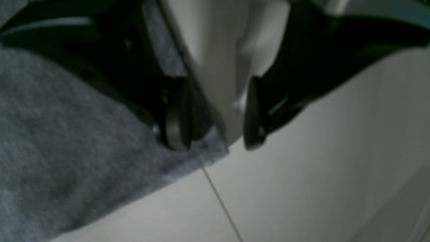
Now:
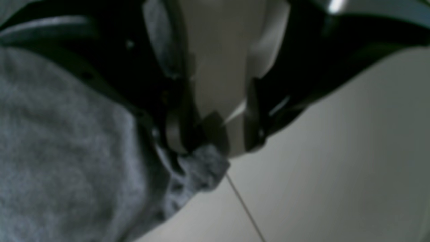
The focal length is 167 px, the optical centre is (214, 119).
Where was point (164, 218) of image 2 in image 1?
[132, 196]
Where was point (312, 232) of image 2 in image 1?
[270, 202]
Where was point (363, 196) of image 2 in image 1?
[312, 170]
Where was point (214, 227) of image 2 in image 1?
[184, 202]
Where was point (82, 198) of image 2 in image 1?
[37, 175]
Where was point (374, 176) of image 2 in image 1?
[321, 154]
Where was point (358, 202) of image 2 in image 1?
[308, 175]
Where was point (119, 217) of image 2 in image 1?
[80, 196]
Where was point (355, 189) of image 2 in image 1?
[305, 164]
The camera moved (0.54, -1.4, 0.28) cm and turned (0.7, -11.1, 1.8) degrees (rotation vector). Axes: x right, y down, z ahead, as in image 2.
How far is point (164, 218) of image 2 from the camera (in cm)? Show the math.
In image 1: (132, 196)
Lens distortion: too large to triangulate
Depth by eye ≈ 12.1 cm
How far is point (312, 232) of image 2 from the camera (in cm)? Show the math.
In image 1: (270, 202)
Lens distortion: too large to triangulate
Depth by eye ≈ 13.8 cm
